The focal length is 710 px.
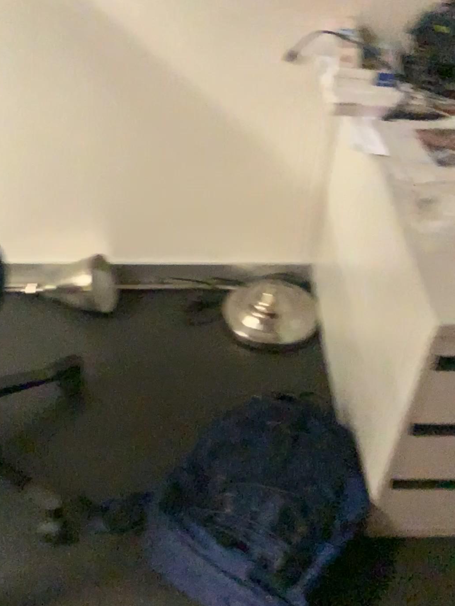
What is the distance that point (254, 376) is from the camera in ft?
5.78

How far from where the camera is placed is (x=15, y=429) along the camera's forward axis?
1589mm

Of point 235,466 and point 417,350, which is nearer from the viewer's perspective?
point 417,350

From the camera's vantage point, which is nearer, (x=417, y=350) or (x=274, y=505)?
(x=417, y=350)

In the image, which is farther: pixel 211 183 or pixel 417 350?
pixel 211 183

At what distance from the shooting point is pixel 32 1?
148cm

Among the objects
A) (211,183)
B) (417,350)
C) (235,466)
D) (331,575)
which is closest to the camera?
(417,350)

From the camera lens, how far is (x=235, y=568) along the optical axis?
121cm

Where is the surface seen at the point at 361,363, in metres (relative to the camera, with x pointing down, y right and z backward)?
(0.13, 0.30, -1.57)

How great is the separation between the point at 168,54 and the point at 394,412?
35.8 inches

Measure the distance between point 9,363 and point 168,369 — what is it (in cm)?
40

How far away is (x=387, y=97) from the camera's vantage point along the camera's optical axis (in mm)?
1512

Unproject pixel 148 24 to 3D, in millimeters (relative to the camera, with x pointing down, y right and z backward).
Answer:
(-585, -166, -1519)

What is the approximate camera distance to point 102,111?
165 centimetres

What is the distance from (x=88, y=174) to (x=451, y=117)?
33.4 inches

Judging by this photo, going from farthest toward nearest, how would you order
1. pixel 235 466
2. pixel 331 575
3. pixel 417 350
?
pixel 235 466 > pixel 331 575 > pixel 417 350

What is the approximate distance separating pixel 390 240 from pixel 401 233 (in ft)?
0.15

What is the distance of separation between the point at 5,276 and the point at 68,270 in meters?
0.18

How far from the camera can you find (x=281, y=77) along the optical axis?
5.27 feet

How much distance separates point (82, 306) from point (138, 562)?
75cm

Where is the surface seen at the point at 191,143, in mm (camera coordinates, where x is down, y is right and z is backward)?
(-378, -85, -1711)

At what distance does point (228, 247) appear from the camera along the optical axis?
1921 millimetres

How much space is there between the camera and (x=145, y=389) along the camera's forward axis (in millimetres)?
1701
